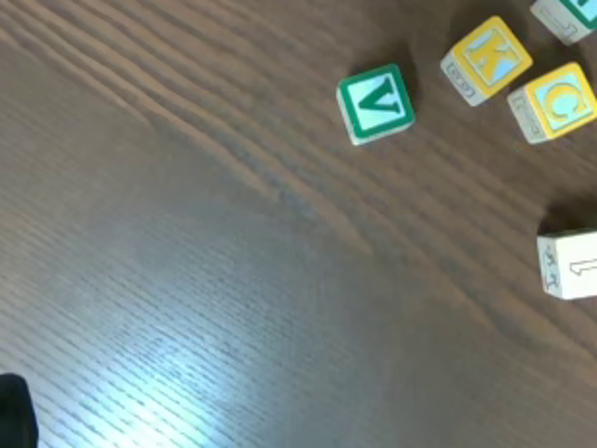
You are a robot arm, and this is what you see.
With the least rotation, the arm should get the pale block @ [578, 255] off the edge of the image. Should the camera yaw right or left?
left

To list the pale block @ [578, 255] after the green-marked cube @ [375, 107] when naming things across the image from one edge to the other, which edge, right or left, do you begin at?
left

